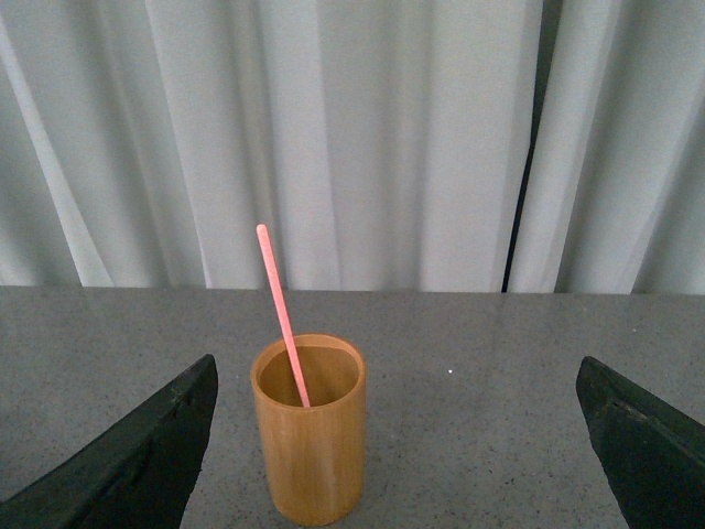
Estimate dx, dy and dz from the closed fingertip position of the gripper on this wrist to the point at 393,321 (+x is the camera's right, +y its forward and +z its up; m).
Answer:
(0.045, 0.472, -0.044)

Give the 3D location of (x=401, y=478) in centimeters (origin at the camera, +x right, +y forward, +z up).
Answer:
(4.1, 37.5, -17.9)

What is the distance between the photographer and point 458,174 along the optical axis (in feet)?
1.77

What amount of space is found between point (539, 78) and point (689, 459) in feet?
1.76

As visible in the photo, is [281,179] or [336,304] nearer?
[281,179]

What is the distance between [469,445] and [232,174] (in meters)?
0.41

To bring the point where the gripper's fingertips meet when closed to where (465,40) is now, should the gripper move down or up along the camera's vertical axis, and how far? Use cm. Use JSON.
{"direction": "up", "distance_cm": 26.7}

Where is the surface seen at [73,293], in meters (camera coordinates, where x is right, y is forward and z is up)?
(-0.410, 0.637, -0.034)

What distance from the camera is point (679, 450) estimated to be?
2.84 inches

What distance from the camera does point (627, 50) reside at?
0.49 metres

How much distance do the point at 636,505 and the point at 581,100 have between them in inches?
19.98

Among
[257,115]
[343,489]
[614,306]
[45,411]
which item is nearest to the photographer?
[343,489]

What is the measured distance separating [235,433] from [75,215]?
1.267 ft

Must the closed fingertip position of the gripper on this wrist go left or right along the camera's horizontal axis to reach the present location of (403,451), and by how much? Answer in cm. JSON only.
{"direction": "right", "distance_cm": 3.8}

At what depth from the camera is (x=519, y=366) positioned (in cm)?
49.6

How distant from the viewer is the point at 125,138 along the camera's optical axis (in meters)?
0.57

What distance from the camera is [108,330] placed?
56.2 cm

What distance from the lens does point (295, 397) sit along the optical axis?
0.35 m

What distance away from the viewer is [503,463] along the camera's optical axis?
386 mm

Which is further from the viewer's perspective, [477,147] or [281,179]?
[281,179]

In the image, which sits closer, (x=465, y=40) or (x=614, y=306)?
(x=465, y=40)

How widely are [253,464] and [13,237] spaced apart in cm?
52.6

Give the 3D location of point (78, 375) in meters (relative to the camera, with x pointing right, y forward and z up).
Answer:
(-0.311, 0.492, -0.119)

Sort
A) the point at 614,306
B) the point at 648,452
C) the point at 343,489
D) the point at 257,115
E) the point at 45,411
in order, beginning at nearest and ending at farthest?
the point at 648,452, the point at 343,489, the point at 45,411, the point at 257,115, the point at 614,306

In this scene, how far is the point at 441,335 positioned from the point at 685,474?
0.48 metres

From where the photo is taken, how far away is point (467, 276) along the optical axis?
2.033ft

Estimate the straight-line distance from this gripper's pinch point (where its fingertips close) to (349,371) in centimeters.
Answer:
23.9
